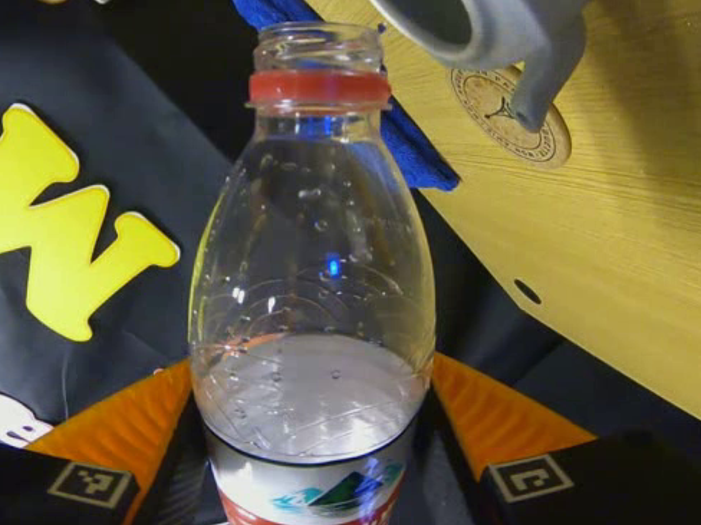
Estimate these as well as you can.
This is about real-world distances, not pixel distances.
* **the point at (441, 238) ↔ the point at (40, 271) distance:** 616 millimetres.
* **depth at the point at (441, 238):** 713 millimetres.
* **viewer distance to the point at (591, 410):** 705 millimetres.
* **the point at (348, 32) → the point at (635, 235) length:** 213 millimetres.
